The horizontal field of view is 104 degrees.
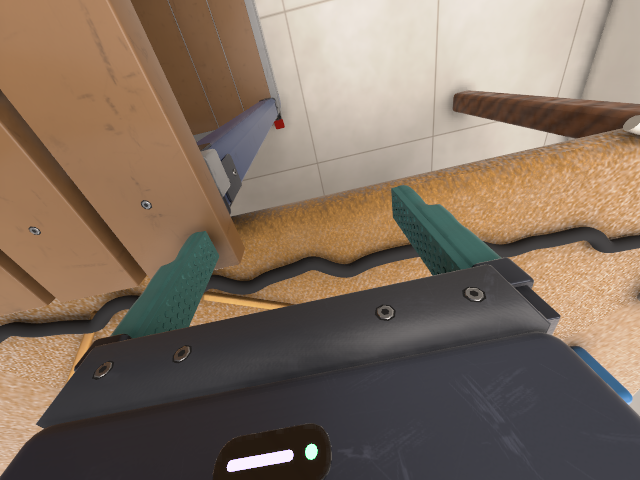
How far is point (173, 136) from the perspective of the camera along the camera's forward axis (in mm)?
126

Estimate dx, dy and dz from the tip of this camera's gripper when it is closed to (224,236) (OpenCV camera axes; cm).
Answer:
(-4.9, 0.8, 0.8)

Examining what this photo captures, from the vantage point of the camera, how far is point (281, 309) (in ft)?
0.219

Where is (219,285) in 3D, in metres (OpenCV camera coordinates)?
(-0.112, 0.051, 0.279)

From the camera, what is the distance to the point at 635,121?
0.770 ft

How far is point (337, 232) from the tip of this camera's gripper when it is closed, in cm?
12.2

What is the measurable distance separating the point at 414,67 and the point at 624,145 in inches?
29.53

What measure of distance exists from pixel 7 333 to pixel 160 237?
12.45 inches

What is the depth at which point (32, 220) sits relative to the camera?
0.474ft

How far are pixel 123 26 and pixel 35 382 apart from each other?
0.533m

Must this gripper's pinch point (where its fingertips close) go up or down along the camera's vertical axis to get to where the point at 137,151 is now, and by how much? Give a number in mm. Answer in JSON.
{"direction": "up", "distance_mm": 35}

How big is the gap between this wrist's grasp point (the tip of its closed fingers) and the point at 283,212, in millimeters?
122

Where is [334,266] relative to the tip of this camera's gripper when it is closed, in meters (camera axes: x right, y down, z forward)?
(0.028, 0.040, 0.129)

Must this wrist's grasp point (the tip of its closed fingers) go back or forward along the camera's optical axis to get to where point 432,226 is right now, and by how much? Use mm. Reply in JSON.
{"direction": "back", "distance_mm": 47}

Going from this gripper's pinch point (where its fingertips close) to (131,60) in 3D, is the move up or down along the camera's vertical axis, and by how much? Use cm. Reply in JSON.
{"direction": "up", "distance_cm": 6.8}

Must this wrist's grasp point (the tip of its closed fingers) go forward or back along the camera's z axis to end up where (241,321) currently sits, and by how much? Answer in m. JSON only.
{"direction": "back", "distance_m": 0.086}

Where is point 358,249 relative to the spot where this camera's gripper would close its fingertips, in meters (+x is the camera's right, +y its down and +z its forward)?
(0.055, 0.021, 0.133)

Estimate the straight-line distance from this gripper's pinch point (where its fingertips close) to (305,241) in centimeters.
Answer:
12.2

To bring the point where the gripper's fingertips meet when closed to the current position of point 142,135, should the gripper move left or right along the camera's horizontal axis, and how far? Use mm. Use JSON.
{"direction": "left", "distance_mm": 77}

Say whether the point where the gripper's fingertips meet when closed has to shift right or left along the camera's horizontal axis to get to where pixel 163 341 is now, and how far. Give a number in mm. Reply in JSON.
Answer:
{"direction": "left", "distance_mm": 30}
